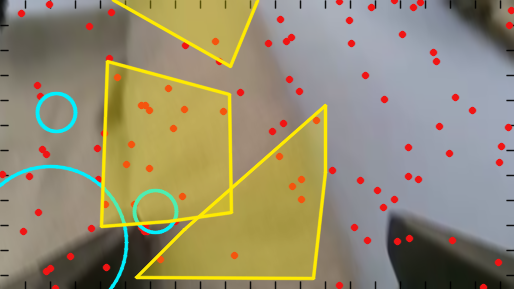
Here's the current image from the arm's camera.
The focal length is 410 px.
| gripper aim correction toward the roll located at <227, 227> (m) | 0.011 left; 0.002 up |
